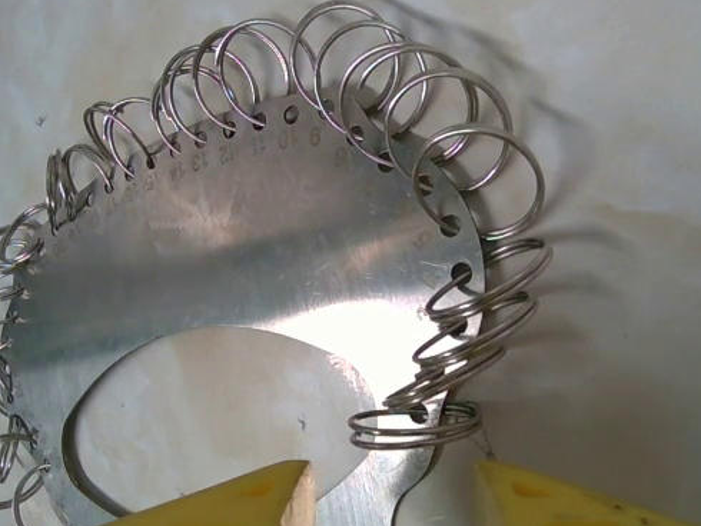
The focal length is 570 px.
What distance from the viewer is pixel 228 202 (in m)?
0.14

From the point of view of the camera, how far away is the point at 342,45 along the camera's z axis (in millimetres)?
124

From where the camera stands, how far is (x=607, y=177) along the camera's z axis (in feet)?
0.30

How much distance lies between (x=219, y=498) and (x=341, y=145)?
0.07 metres

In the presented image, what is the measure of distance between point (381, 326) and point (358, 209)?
2.5 cm

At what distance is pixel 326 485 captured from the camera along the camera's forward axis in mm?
120

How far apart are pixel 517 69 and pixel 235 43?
0.251ft

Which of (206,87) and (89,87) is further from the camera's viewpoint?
(89,87)

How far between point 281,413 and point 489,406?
0.05m

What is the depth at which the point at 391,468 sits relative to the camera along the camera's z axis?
0.11 meters

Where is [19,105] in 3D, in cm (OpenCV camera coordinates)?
(-11.8, -5.6, 20.9)

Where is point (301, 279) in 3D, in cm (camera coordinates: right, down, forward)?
(-1.1, 0.4, 12.6)

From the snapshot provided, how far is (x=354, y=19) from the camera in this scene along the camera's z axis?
12.3 cm

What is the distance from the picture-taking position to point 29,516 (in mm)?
191

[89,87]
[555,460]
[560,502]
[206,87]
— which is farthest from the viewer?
[89,87]

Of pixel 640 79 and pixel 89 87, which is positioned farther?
pixel 89 87

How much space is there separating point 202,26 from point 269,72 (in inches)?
1.20

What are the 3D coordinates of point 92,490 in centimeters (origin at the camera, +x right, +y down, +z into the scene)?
(-7.7, 6.8, 17.1)

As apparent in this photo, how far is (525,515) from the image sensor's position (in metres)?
0.07

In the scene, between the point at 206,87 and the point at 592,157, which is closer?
the point at 592,157

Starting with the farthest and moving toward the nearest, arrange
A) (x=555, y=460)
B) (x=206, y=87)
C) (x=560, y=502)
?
(x=206, y=87)
(x=555, y=460)
(x=560, y=502)

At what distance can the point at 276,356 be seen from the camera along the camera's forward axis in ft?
0.43

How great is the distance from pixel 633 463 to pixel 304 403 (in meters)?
0.07
